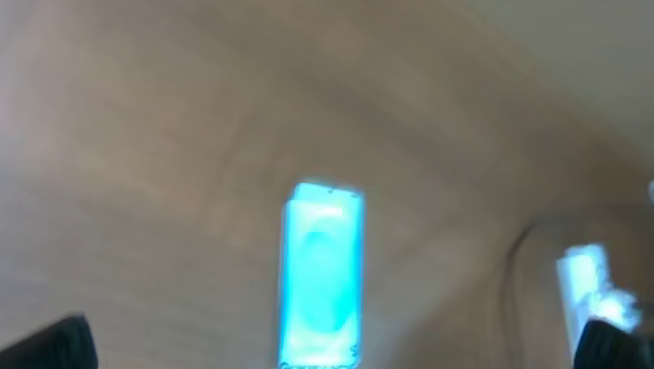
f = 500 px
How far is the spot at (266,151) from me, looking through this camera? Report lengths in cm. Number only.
42.2
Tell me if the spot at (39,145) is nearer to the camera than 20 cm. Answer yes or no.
no
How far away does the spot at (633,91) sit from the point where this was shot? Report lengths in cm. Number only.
66.6
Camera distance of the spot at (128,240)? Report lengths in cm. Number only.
34.3
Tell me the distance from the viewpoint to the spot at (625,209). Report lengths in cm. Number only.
77.7
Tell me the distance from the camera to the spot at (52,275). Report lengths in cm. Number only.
31.4
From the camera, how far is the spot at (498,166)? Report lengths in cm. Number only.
60.6
